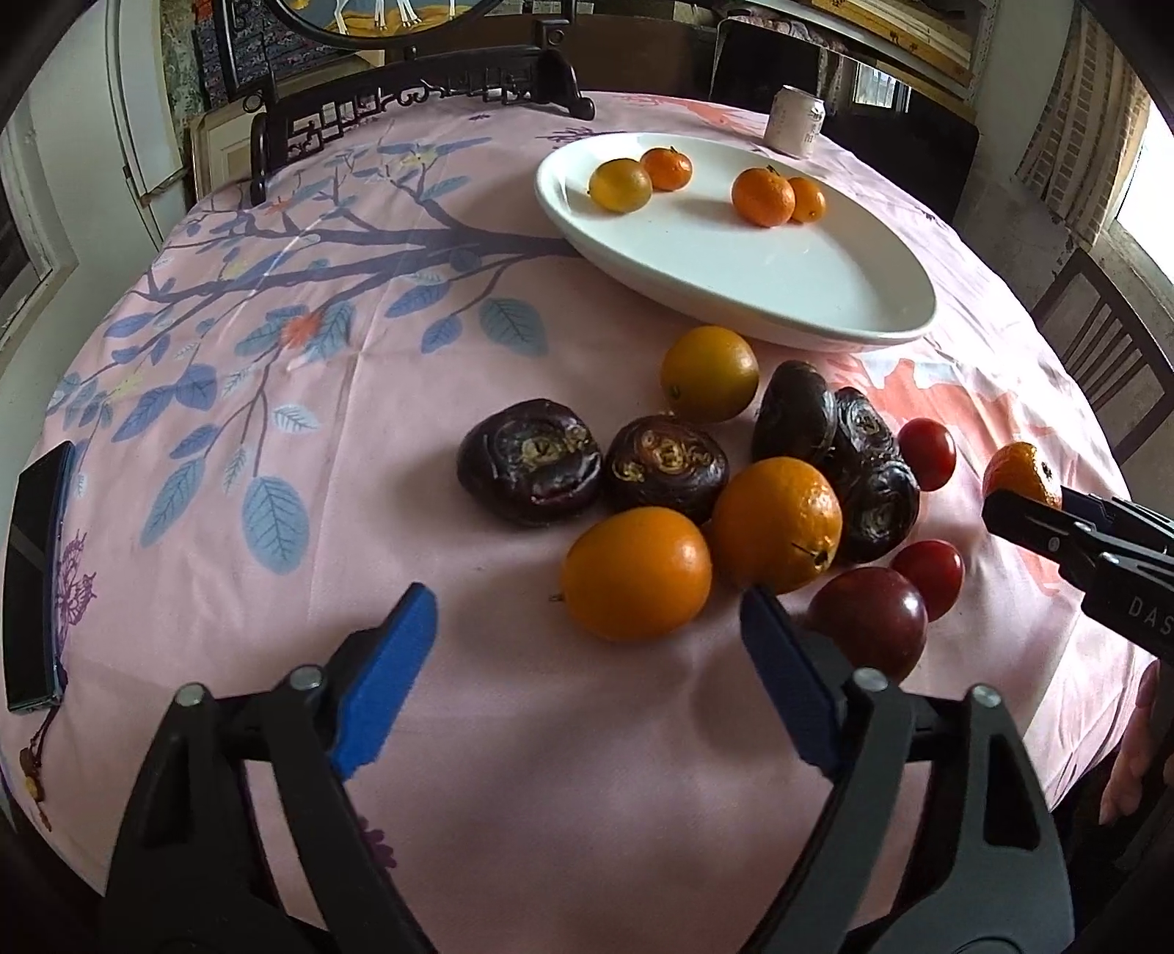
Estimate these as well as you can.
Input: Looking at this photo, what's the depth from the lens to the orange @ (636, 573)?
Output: 107 mm
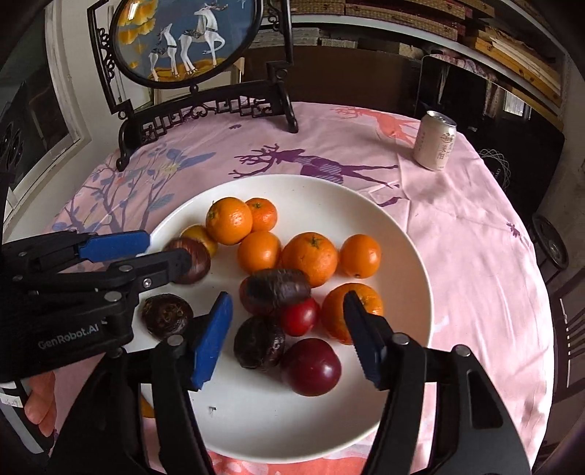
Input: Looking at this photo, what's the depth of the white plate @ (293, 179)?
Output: 236 mm
